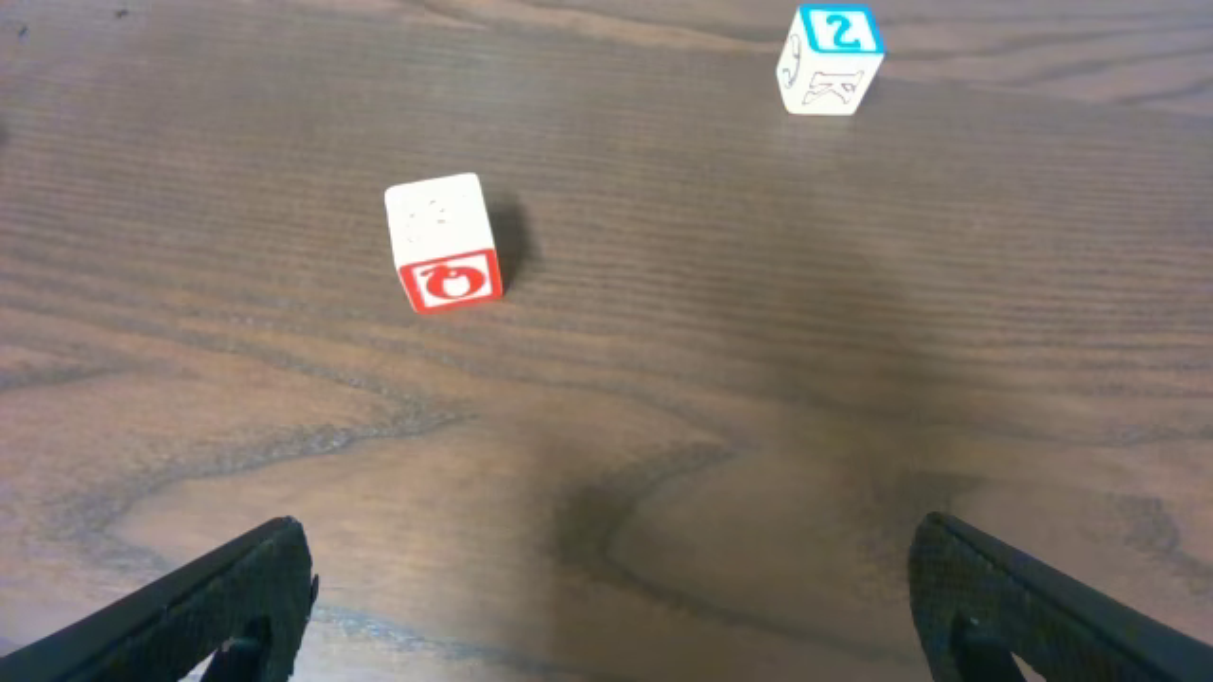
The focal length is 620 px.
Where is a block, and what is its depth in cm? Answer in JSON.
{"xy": [831, 57], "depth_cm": 23.2}
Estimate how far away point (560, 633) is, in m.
0.16
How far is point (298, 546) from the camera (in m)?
0.10
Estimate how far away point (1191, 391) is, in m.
0.20
